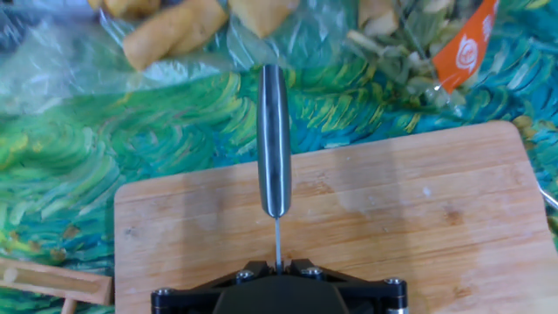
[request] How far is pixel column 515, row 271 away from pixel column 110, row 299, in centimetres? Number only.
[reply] 30.3
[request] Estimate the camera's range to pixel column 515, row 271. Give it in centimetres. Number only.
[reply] 28.2
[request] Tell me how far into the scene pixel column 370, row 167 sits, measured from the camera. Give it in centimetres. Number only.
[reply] 31.5
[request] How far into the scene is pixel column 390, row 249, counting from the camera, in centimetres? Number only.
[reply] 29.4
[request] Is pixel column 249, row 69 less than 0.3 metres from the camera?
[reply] No.
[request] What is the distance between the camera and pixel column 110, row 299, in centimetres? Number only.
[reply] 30.8
